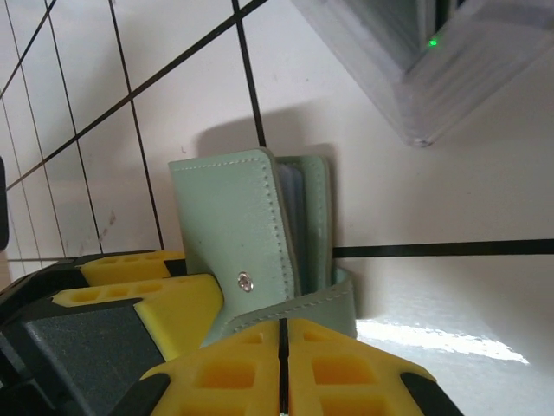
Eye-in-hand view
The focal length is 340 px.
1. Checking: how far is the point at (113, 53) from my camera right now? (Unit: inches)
Approx. 8.3 inches.
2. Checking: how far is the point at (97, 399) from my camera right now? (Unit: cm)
Approx. 12.2 centimetres.
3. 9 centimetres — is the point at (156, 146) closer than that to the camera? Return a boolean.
False
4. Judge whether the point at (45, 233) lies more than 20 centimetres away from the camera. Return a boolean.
True
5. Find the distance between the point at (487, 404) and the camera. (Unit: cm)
Approx. 10.1 centimetres.
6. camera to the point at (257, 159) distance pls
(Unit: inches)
Approx. 4.4 inches.
